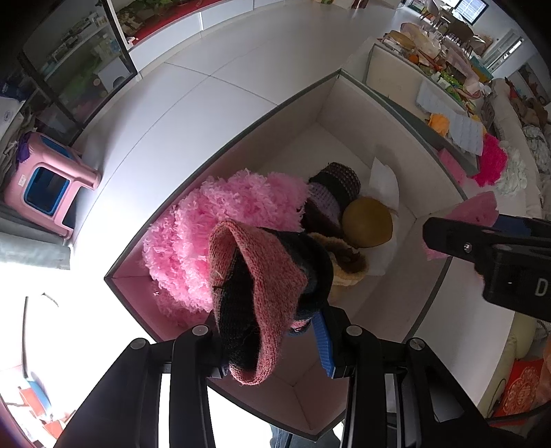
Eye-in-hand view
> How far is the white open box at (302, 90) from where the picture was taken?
15.1 centimetres.
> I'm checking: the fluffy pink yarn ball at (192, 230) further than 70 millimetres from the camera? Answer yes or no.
Yes.
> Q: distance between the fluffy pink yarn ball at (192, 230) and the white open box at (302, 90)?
14.7 centimetres.
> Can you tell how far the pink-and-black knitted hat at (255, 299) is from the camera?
6.7 centimetres.
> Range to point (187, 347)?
6.4 centimetres.
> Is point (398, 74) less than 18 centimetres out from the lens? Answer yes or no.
No.
